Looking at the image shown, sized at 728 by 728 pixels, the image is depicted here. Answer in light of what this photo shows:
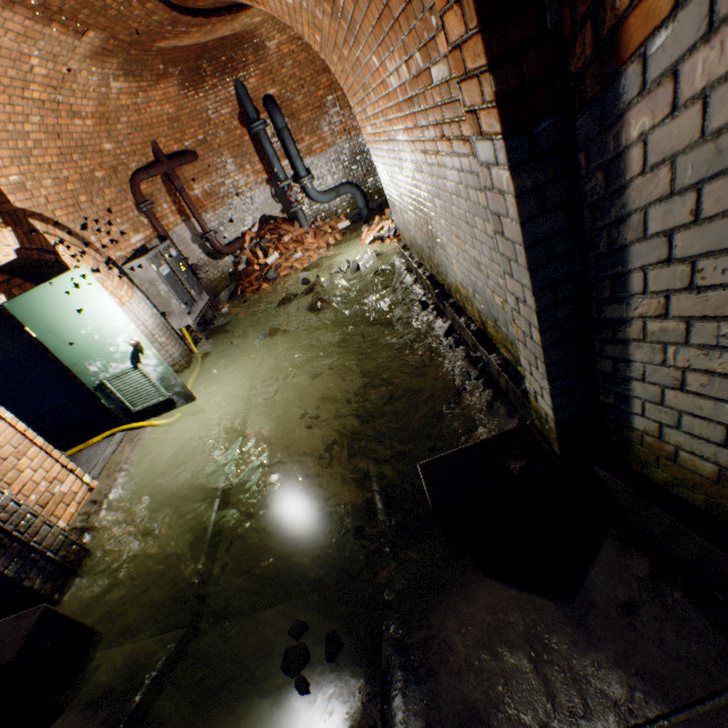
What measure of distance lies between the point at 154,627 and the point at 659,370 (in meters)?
3.81

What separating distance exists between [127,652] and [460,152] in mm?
4214

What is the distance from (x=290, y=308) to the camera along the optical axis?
687 centimetres

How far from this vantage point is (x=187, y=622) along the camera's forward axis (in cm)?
287

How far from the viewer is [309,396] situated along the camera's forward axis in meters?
4.99

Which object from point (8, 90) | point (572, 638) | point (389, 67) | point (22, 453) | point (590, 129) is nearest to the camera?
point (590, 129)

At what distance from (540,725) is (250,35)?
399 inches

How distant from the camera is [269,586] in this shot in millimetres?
2984

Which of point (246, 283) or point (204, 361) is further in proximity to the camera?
point (246, 283)

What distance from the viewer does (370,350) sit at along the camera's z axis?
16.5 ft

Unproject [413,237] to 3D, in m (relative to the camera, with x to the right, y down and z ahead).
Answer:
(0.69, -1.76, 5.05)

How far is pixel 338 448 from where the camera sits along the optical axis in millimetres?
3887

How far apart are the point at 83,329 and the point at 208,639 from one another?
3773mm

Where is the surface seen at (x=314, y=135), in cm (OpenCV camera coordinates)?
(-128, -591, 943)

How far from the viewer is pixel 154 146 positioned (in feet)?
23.8

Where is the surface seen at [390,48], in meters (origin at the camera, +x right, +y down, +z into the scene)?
(0.18, -2.07, 2.39)

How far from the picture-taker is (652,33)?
78 cm

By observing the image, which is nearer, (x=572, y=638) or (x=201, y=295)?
(x=572, y=638)

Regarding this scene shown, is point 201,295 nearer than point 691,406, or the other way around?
point 691,406

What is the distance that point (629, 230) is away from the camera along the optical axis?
1.08m

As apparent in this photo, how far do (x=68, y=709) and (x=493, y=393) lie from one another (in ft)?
12.2

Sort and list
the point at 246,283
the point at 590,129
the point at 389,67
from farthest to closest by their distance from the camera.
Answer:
the point at 246,283
the point at 389,67
the point at 590,129

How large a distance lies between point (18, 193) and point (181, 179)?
409 cm
